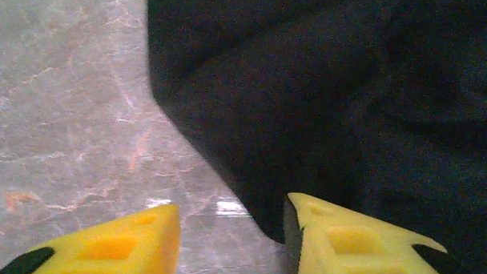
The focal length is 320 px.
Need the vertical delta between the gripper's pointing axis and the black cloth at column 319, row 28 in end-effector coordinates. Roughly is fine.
Up 33 mm.
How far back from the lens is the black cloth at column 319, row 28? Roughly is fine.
Around 155 mm.
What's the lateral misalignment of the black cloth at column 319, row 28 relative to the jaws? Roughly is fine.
Right 43 mm.
